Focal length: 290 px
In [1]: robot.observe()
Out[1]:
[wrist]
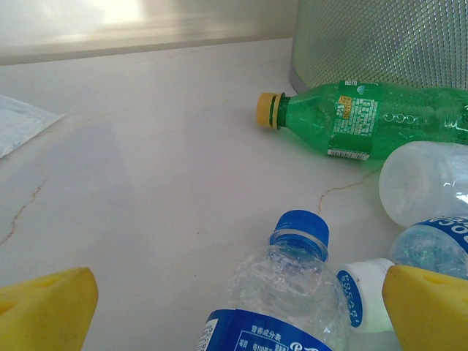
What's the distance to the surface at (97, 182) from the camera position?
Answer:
213 millimeters
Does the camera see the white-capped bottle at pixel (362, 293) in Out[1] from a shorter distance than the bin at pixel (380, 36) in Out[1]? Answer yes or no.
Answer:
yes
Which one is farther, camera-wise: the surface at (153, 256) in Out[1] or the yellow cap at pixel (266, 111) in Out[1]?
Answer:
the yellow cap at pixel (266, 111) in Out[1]
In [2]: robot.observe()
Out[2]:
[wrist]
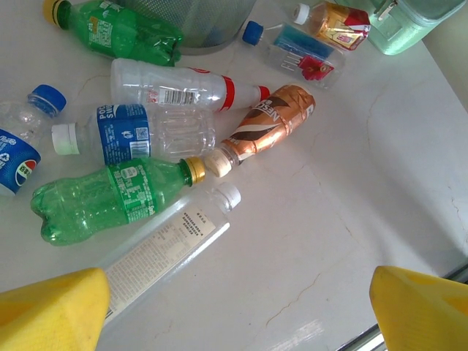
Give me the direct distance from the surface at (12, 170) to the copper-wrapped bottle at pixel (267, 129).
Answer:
259 millimeters
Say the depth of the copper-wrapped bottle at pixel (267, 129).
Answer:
348 millimeters
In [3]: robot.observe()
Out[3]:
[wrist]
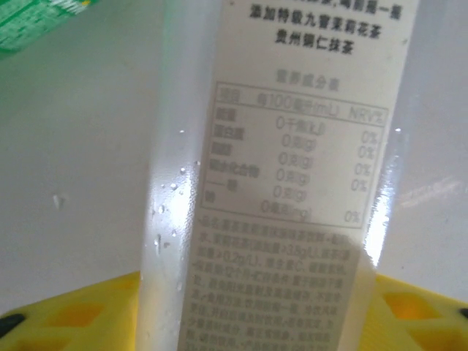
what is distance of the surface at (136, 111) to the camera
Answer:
109 millimeters
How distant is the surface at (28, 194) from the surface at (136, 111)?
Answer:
57 millimeters
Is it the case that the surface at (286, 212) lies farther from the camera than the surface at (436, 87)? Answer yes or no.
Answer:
no
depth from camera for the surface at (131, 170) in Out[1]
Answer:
224 millimeters
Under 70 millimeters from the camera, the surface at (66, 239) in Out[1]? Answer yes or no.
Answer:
no
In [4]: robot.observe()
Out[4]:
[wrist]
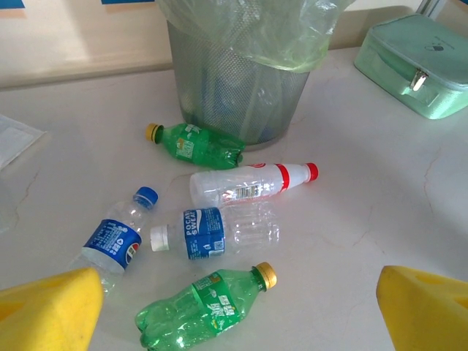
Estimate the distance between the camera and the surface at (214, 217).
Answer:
353 millimeters
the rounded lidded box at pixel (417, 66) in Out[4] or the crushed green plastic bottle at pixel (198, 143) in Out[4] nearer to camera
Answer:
the crushed green plastic bottle
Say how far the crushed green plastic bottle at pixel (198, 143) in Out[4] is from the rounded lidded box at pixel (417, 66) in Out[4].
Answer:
478 millimeters
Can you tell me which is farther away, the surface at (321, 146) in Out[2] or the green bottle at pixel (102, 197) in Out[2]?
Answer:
the surface at (321, 146) in Out[2]
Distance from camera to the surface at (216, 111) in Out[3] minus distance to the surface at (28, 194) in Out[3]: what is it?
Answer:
-60 millimeters
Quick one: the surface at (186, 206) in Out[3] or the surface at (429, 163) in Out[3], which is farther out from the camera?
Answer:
the surface at (429, 163) in Out[3]
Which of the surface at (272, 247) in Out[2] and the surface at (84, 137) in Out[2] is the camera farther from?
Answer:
the surface at (272, 247) in Out[2]
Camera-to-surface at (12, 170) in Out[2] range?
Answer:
249 millimeters
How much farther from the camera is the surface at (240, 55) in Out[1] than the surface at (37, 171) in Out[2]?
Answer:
91 millimeters
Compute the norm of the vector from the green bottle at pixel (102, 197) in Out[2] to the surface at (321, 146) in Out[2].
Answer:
313 millimeters
